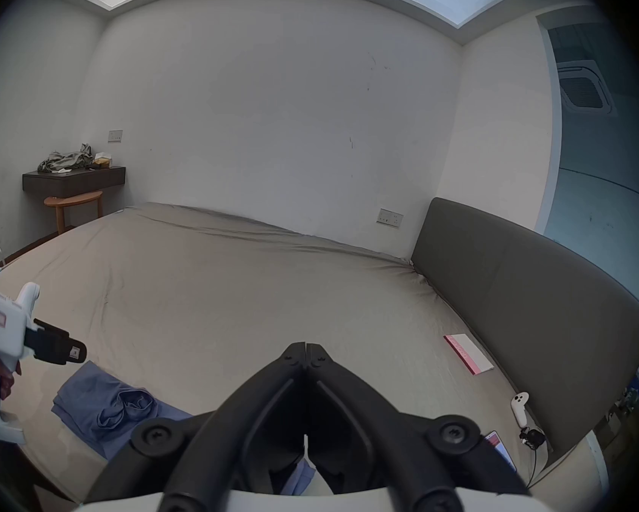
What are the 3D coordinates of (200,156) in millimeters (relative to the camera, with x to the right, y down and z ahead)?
(-766, -649, 1159)

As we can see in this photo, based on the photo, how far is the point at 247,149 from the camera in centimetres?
117.6

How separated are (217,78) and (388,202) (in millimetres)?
1408

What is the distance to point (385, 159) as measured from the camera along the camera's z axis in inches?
49.40

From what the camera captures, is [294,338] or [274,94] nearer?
[294,338]

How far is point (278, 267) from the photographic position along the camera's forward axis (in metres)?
0.879

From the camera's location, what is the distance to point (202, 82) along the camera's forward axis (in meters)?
0.958

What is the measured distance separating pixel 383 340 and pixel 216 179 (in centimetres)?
129.8

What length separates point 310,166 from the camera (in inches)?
49.20

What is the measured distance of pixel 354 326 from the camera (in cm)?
65.7

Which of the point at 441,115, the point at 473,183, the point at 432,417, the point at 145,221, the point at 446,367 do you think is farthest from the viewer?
the point at 441,115

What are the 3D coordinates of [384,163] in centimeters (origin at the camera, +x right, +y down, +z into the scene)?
(42.0, -58.8, 126.5)

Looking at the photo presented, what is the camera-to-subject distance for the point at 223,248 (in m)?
0.901

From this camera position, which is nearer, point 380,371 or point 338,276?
point 380,371

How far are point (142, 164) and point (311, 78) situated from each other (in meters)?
1.319

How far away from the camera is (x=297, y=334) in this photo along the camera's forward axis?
1.830ft

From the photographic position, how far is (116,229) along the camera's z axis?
729 millimetres

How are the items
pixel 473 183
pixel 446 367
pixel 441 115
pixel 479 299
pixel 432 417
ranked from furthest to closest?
pixel 441 115
pixel 473 183
pixel 479 299
pixel 446 367
pixel 432 417

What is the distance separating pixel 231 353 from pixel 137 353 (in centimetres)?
22.0

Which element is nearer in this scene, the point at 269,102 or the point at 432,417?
the point at 432,417

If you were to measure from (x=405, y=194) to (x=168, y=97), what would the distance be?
5.837ft

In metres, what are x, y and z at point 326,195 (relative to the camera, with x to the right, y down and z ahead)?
(0.044, -0.382, 1.325)

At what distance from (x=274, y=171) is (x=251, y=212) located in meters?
0.300
